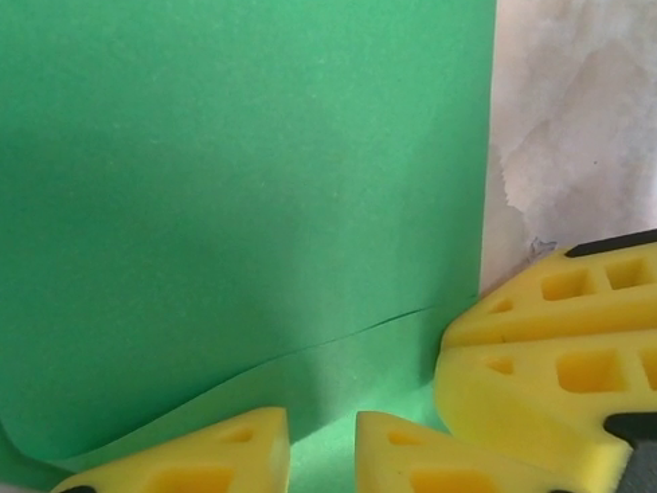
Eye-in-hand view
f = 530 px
> Estimate the camera's range to the paper at (206, 157). (Unit: mm) A rough figure will do.
Approximately 75 millimetres.
> Distance of the point at (579, 214) from the lens (mm)? A rough figure will do.
It's roughly 142 millimetres from the lens.
> What's the depth of the point at (448, 292) in this frame (mm)? A rough figure will do.
Roughly 116 millimetres from the viewpoint.
